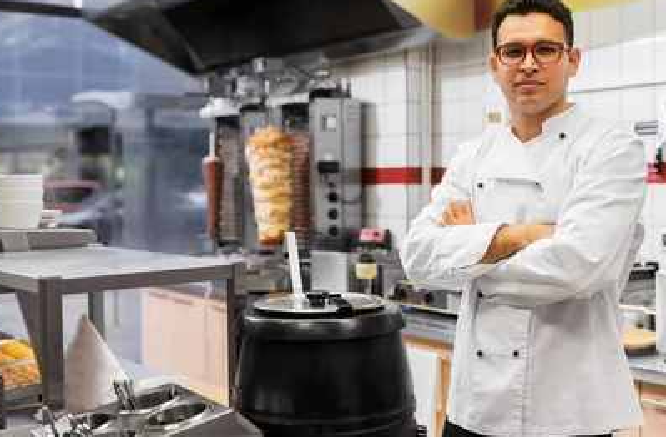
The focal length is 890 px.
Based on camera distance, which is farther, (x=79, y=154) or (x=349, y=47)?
(x=79, y=154)

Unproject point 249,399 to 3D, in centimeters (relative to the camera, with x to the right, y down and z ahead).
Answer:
(-14, 30, 148)

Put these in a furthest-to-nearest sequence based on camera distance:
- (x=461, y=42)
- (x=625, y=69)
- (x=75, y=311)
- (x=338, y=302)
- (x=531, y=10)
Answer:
(x=461, y=42), (x=625, y=69), (x=75, y=311), (x=531, y=10), (x=338, y=302)

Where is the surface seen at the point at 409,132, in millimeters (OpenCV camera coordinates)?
(404, -451, 4662)

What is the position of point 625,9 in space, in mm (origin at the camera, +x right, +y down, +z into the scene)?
(1217, -873, 3656)

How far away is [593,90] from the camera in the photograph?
3.76 m

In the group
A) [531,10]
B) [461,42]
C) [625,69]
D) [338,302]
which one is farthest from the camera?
[461,42]

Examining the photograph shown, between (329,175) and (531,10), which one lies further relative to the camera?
(329,175)

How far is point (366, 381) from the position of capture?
1.42 m

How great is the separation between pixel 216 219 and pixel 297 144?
0.86 metres

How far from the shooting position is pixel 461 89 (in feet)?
14.8

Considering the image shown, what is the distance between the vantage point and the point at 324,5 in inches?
194

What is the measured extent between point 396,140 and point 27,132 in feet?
7.65

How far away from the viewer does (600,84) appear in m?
3.74

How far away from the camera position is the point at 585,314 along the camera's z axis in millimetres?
1986

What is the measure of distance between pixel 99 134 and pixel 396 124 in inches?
84.6

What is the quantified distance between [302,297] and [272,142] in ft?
11.0

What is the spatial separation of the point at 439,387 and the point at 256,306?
2307 millimetres

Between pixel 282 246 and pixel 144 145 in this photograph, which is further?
pixel 144 145

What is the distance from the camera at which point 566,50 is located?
2.00 meters

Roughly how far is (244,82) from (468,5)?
1571 mm

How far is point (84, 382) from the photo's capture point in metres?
1.88

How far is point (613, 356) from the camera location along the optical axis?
1.98 metres
